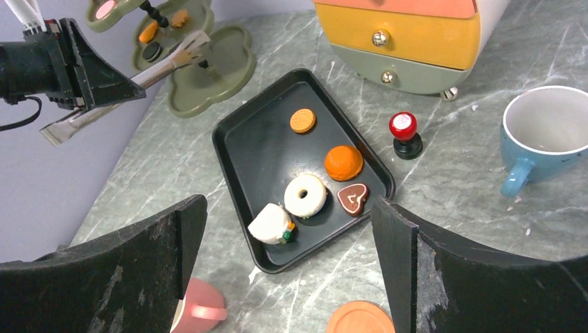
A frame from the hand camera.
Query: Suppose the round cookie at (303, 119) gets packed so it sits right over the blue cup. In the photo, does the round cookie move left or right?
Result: right
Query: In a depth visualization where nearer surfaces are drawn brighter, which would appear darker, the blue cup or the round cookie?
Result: the round cookie
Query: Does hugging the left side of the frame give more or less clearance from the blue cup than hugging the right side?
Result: more
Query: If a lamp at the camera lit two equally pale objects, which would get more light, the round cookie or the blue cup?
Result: the blue cup
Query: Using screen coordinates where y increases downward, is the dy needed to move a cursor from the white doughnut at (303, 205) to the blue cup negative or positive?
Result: negative
